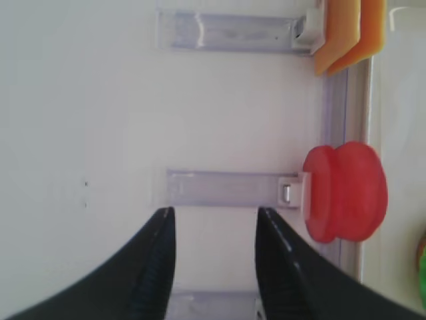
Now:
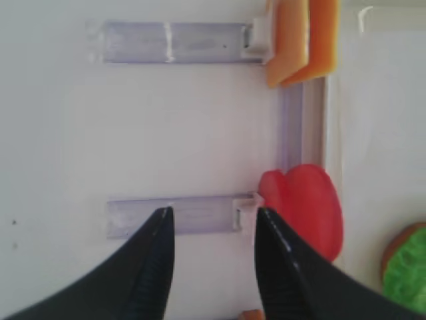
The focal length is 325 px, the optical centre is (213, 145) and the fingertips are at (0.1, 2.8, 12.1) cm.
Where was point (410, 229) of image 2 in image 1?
out of view
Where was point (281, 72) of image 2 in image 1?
[330, 57]
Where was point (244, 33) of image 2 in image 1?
[295, 26]
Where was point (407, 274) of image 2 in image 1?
out of view
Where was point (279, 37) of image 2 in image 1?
[331, 24]
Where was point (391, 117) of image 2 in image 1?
out of view
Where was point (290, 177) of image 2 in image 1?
[339, 153]
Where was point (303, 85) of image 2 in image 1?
[348, 72]
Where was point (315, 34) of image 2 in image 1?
[364, 14]
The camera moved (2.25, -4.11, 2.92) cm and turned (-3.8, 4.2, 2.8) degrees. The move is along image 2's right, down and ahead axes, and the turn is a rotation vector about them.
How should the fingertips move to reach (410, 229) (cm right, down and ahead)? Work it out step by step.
Same point in image 1: out of view, so can't triangulate
Depth by eye ~ 29.9 cm
Right of the camera ~ 17.9 cm
Down from the camera ~ 7.6 cm
Offset = (right, down, depth) - fingertips = (17.9, 7.6, 29.9) - (0.1, 2.8, 12.1) = (17.8, 4.8, 17.8) cm
Between the fingers? no
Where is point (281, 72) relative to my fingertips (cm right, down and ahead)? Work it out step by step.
Same point in image 1: (330, 57)
Lens distortion: small
With the camera's turn undone = (330, 57) rotated by (3.8, -4.2, -2.8) degrees = (301, 31)
Disparity in y = 31 - 72 = -41 px
Pixels from centre = 31 - 145 = -114 px
Depth = (focal length * move down - pixels from centre * move ahead) / disparity = (325 * (-4.11) - (-114) * 2.92) / (-41) = (-1335.75 - (-332.88)) / (-41) = -1002.87 / (-41) = 24.5 cm
Right of the camera = (x - centre x) * depth / focal length = (281 - 213) * 24.5 / 325 = 5.1 cm
Down from the camera = (y - centre y) * depth / focal length = (72 - 145) * 24.5 / 325 = -5.5 cm
Offset = (right, down, depth) - fingertips = (5.1, -5.5, 24.5) - (0.1, 2.8, 12.1) = (5.0, -8.3, 12.4) cm
Between the fingers? no
